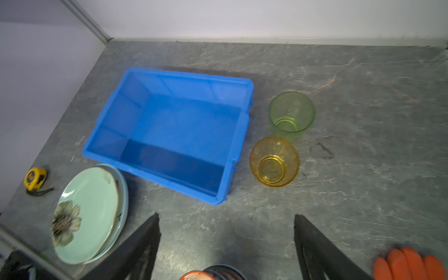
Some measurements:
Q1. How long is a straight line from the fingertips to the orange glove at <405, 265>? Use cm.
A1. It measures 34.6cm.

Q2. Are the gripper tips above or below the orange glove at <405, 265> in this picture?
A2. The gripper tips appear above the orange glove at <405, 265> in the picture.

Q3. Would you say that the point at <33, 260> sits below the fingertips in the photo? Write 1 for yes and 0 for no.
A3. 1.

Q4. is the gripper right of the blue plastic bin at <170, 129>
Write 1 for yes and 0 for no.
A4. 1

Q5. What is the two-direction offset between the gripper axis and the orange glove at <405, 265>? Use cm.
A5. You'd move 27.9cm to the right and 19.3cm down.

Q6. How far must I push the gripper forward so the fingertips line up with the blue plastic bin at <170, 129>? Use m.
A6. Estimated 0.346m.

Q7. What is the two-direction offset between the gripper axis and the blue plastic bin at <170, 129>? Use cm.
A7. Move 15.5cm to the left and 10.2cm down.

